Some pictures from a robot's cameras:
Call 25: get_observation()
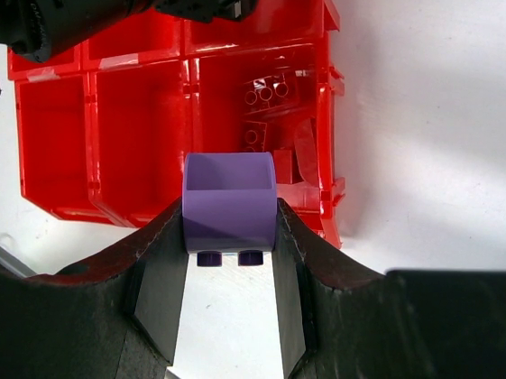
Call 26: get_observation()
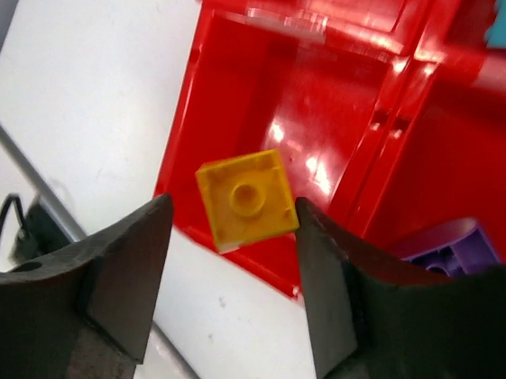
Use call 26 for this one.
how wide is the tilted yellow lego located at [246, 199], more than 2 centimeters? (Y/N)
Y.

